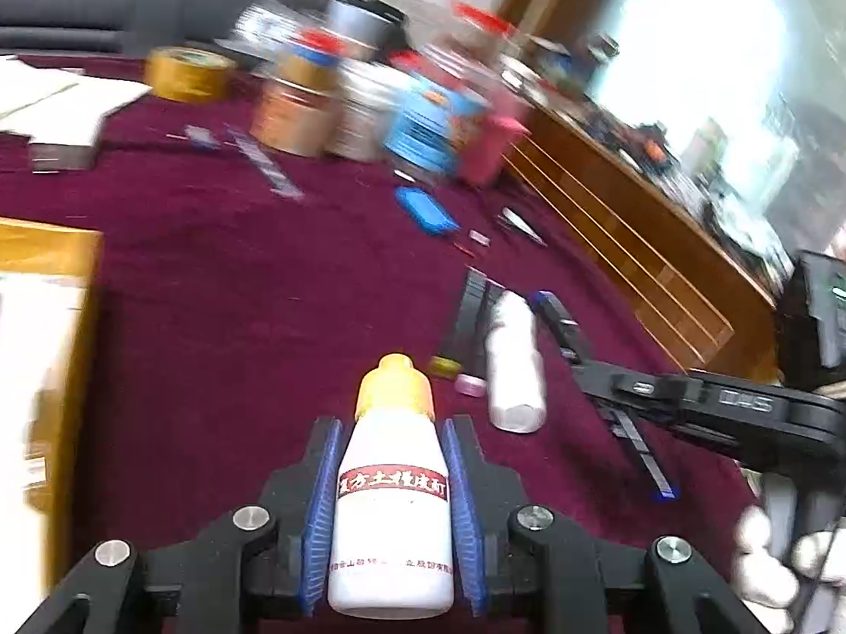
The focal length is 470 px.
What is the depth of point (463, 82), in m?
0.486
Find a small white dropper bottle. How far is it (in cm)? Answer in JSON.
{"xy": [392, 518], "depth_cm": 8.4}
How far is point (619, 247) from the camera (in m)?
1.056
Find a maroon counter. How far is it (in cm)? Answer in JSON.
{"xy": [233, 298], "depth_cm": 28.9}
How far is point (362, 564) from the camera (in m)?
0.077
